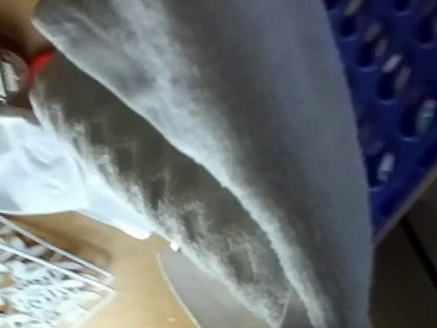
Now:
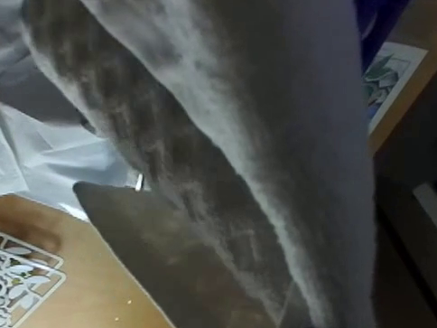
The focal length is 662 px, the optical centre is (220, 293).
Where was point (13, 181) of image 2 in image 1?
[75, 197]
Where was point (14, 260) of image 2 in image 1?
[65, 275]
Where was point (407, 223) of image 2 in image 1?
out of view
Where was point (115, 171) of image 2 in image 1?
hidden
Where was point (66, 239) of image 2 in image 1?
[116, 256]
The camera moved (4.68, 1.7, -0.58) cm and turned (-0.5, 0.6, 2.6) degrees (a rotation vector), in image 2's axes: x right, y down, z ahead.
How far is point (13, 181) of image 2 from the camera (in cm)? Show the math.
In image 1: (75, 197)
Lens distortion: small
With the camera's turn undone = (75, 197) rotated by (0.5, -0.6, -2.6) degrees = (63, 198)
Parallax in x = 63 - 13 = 50 px
Pixels from centre = 63 - 220 = -157 px
Depth = (focal length * move right - pixels from centre * move ahead) / parallax = (662 * 4.68 - (-157) * (-0.58)) / 50 = (3098.16 - 91.06) / 50 = 3007.1 / 50 = 60.1 cm
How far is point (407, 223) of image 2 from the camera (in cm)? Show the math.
In image 1: out of view, so can't triangulate
Depth by eye ~ 136.1 cm
